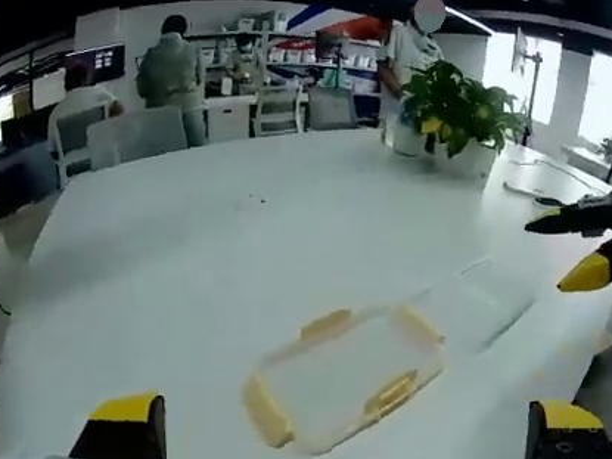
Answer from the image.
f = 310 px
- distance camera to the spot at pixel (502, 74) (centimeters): 446.2
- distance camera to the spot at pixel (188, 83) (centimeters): 237.2
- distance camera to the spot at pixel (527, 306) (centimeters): 33.6
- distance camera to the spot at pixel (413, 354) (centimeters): 28.4
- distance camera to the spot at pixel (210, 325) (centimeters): 32.8
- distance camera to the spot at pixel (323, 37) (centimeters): 461.7
